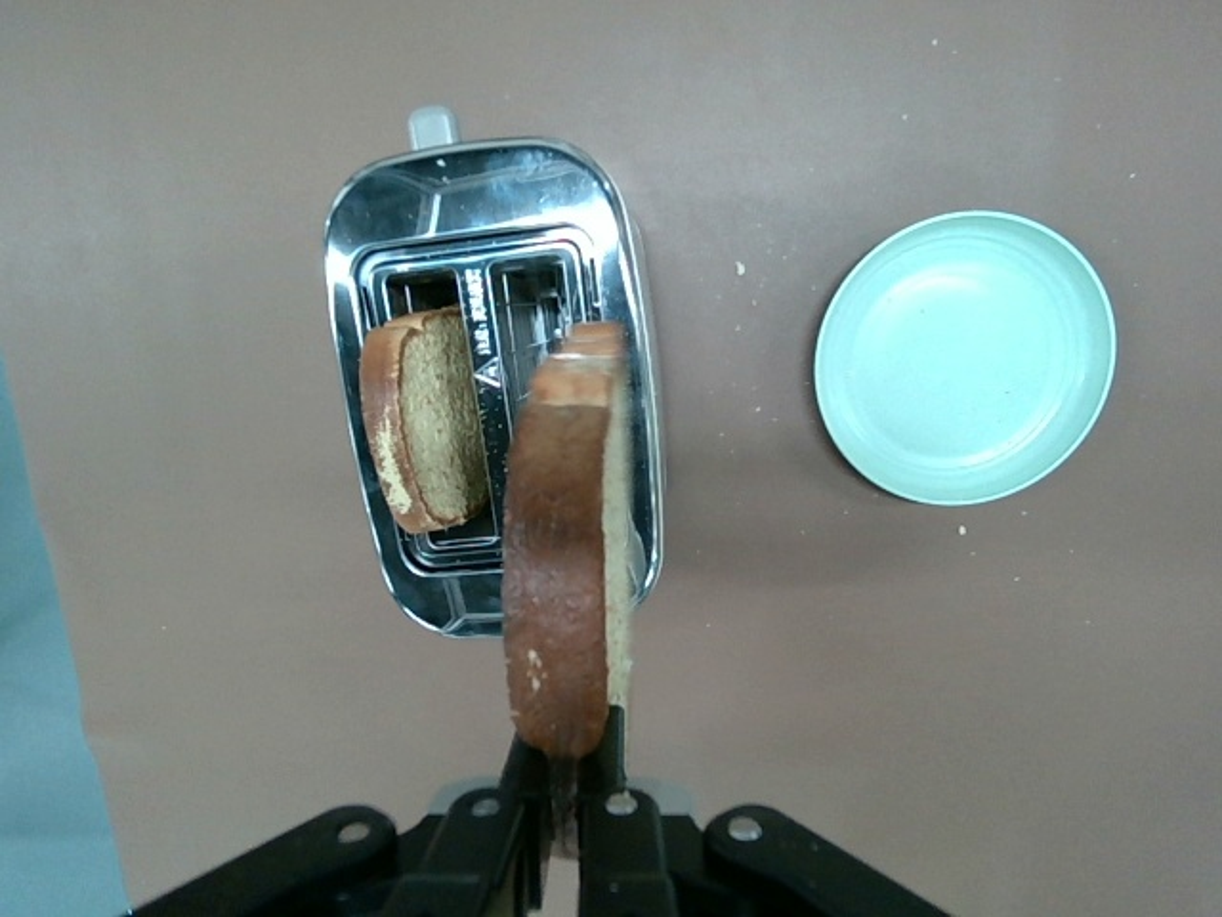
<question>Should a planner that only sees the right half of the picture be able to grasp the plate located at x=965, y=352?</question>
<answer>yes</answer>
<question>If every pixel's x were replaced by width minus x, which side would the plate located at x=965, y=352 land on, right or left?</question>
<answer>left</answer>
